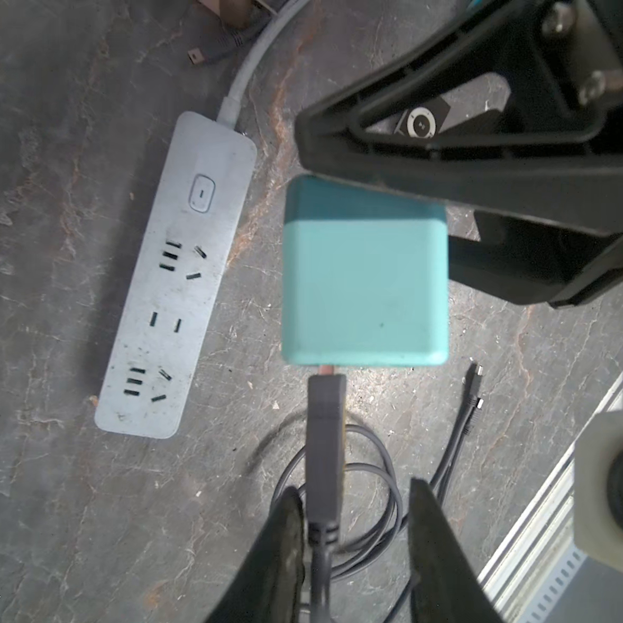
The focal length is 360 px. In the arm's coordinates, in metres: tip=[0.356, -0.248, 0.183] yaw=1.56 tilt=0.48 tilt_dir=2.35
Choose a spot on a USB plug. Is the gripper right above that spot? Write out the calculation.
USB plug: at (326, 434)
Going straight down, the gripper lands at: (270, 351)
Error right in the picture ≈ -0.008 m (measured in the arm's xy plane; from this camera angle, the point appears right of the landing spot)
Error up in the picture ≈ 0.022 m (measured in the arm's xy plane; from this camera angle, the point appears below the landing spot)
Picture right, in the arm's axes = (cos(yaw), sin(yaw)) = (cos(1.56), sin(1.56)) = (0.011, 1.000)
Picture up, in the arm's axes = (-sin(yaw), cos(yaw)) = (-1.000, 0.011)
Move = error right × picture right + error up × picture up = -0.008 × (0.011, 1.000) + 0.022 × (-1.000, 0.011) = (-0.022, -0.008) m
New position = tip + move = (0.356, -0.248) + (-0.022, -0.008) = (0.334, -0.256) m
Length of the move = √((-0.022)² + (-0.008)²) = 0.023 m
Lined up (within 0.02 m)? 0.023 ≥ 0.02, so no
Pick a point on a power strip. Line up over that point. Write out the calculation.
Power strip: at (174, 274)
Going straight down, the gripper lands at: (270, 351)
Error right in the picture ≈ -0.056 m
Error up in the picture ≈ 0.054 m
Picture right, in the arm's axes = (cos(yaw), sin(yaw)) = (cos(1.56), sin(1.56)) = (0.011, 1.000)
Picture up, in the arm's axes = (-sin(yaw), cos(yaw)) = (-1.000, 0.011)
Move = error right × picture right + error up × picture up = -0.056 × (0.011, 1.000) + 0.054 × (-1.000, 0.011) = (-0.055, -0.055) m
New position = tip + move = (0.356, -0.248) + (-0.055, -0.055) = (0.301, -0.303) m
Length of the move = √((-0.055)² + (-0.055)²) = 0.078 m
Already lined up (within 0.02 m)? 0.078 ≥ 0.02, so no
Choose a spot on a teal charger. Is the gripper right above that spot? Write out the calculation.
Teal charger: at (364, 291)
Going straight down, the gripper lands at: (270, 351)
Error right in the picture ≈ 0.001 m
Error up in the picture ≈ 0.055 m
Picture right, in the arm's axes = (cos(yaw), sin(yaw)) = (cos(1.56), sin(1.56)) = (0.011, 1.000)
Picture up, in the arm's axes = (-sin(yaw), cos(yaw)) = (-1.000, 0.011)
Move = error right × picture right + error up × picture up = 0.001 × (0.011, 1.000) + 0.055 × (-1.000, 0.011) = (-0.055, 0.002) m
New position = tip + move = (0.356, -0.248) + (-0.055, 0.002) = (0.301, -0.246) m
Length of the move = √((-0.055)² + 0.002²) = 0.055 m
Lined up (within 0.02 m)? 0.055 ≥ 0.02, so no
